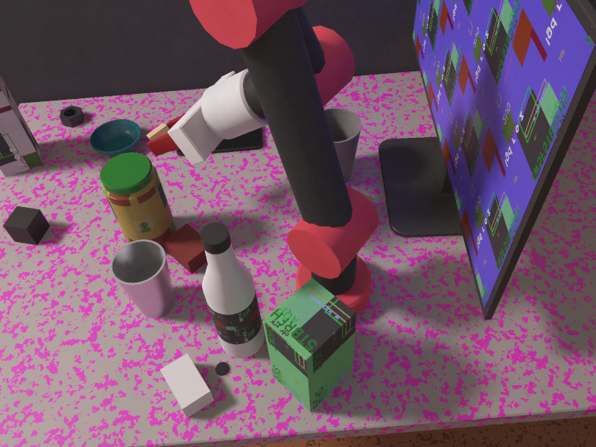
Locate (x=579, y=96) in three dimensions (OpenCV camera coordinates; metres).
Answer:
(0.208, -0.094, 0.402)

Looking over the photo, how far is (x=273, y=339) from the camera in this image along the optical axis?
605mm

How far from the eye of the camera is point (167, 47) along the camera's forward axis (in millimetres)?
1041

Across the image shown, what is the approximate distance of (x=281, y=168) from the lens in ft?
3.12

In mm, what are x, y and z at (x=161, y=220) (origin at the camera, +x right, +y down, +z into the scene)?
(-202, -5, 804)

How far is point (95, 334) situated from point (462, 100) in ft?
1.94

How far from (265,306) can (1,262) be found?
1.400ft

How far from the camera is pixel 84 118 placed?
3.500ft

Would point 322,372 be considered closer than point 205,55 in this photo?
Yes

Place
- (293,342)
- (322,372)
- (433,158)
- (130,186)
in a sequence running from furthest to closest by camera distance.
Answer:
(433,158) > (130,186) > (322,372) > (293,342)

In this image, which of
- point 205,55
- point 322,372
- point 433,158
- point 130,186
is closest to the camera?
point 322,372

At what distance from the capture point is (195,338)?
2.458 feet

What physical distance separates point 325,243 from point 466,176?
0.714ft

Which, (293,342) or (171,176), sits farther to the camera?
(171,176)

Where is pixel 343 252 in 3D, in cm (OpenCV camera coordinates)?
(5.4, 3.5, 63.9)

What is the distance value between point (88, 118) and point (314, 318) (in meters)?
0.71

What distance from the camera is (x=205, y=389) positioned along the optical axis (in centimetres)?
67.1

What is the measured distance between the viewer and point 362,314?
76.0 centimetres

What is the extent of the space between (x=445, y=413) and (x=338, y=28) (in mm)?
714

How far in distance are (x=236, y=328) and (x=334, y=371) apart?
5.08 inches

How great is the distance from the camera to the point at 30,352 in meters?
0.75

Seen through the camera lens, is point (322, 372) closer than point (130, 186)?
Yes

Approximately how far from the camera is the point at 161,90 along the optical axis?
1115 millimetres
